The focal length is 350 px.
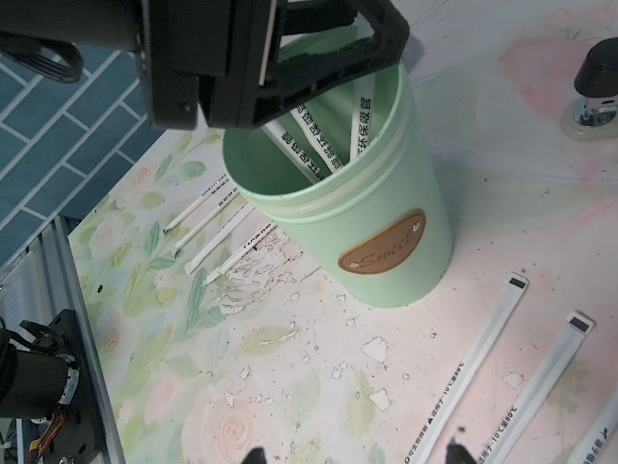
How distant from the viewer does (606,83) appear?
222mm

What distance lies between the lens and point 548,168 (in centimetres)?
26.4

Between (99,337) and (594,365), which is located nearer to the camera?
(594,365)

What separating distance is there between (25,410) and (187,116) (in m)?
0.399

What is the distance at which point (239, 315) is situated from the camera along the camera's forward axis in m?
0.352

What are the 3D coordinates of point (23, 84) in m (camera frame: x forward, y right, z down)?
(0.527, -0.375, -0.179)

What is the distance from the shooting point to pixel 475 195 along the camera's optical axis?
0.284m

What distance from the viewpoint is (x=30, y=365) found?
1.240ft

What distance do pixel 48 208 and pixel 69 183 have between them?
5.1 cm

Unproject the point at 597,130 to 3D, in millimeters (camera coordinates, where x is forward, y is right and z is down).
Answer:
(251, 222, -73)

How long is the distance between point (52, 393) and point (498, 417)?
435mm

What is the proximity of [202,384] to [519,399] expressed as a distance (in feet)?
0.898

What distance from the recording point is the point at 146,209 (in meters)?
0.516

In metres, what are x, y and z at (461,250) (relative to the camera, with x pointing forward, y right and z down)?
(0.269, 0.124, 0.014)

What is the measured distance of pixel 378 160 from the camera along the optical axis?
0.165 metres

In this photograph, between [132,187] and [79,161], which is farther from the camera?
[79,161]

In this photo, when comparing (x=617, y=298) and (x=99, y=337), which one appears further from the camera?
(x=99, y=337)

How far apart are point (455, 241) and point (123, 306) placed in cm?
39.2

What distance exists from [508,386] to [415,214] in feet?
0.414

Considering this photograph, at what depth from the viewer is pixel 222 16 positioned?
4.62 inches

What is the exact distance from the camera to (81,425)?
14.85 inches

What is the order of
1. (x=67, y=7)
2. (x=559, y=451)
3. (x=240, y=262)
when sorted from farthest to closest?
1. (x=240, y=262)
2. (x=559, y=451)
3. (x=67, y=7)

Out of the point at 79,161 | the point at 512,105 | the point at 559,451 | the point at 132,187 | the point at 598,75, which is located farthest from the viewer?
the point at 79,161
